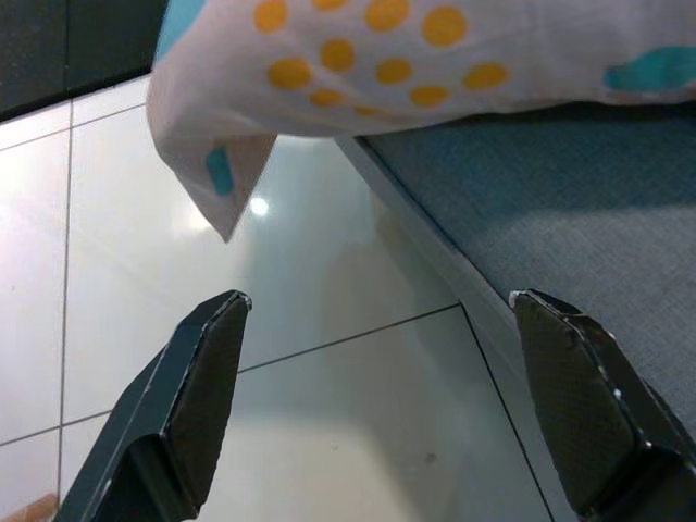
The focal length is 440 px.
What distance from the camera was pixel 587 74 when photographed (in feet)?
0.65

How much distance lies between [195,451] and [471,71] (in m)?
0.18

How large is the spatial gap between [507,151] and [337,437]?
44.1 cm

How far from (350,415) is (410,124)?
44.2 cm

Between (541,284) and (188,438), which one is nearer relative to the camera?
(188,438)

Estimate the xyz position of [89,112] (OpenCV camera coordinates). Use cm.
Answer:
(-51.3, -28.8, 86.2)

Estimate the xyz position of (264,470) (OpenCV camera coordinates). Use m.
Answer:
(-0.110, 0.267, 0.559)

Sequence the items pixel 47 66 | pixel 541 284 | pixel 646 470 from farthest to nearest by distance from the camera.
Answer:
pixel 47 66
pixel 541 284
pixel 646 470

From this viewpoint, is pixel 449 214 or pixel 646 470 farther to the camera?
pixel 449 214

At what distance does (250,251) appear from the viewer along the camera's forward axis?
0.69 m

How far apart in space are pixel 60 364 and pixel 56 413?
69 millimetres

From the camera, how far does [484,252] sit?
0.844 ft

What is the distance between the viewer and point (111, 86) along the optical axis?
2.917 feet

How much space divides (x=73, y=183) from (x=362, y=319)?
1.911 ft

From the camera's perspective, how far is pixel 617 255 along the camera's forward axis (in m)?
0.23

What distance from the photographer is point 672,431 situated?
6.8 cm

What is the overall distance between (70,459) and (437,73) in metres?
0.67

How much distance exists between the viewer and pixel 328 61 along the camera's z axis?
0.19 metres

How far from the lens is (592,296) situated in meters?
0.22

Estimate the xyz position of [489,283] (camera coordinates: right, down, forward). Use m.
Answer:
(0.080, 0.014, 0.256)

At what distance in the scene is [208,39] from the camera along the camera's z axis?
191 mm

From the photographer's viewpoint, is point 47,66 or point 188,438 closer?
point 188,438

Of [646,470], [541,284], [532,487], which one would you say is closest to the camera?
[646,470]
